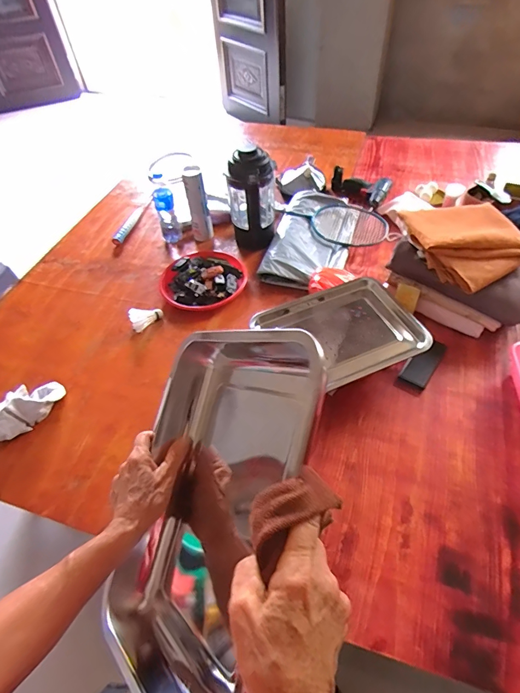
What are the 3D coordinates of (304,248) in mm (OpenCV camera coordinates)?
(139, -306, 1226)

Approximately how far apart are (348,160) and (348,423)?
1209 mm

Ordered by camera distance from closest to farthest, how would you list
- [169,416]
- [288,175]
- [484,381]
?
[169,416] < [484,381] < [288,175]

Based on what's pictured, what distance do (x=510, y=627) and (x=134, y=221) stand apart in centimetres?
146.1

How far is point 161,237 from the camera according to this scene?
1.35 meters

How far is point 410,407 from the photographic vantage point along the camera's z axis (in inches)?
34.51

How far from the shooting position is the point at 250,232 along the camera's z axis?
1.24 meters

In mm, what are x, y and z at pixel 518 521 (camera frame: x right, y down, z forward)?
(466, 316, 711)

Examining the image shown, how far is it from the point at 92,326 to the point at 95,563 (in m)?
0.80

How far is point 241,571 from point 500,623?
600mm

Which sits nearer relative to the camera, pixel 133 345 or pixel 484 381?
pixel 484 381

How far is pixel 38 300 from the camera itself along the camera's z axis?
118.9 cm

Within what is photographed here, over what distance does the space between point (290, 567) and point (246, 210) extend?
3.696 feet

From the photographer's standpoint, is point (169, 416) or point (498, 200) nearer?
point (169, 416)

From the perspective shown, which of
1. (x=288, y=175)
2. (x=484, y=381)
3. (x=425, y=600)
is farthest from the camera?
(x=288, y=175)

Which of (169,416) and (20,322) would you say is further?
(20,322)

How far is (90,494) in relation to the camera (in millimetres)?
807

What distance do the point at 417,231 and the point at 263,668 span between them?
0.93 meters

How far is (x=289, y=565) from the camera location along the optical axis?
254mm

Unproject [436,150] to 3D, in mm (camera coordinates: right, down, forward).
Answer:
(727, -806, 1620)

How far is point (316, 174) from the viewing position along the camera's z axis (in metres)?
1.48

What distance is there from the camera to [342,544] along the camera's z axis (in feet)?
2.32

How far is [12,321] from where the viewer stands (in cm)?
112.8
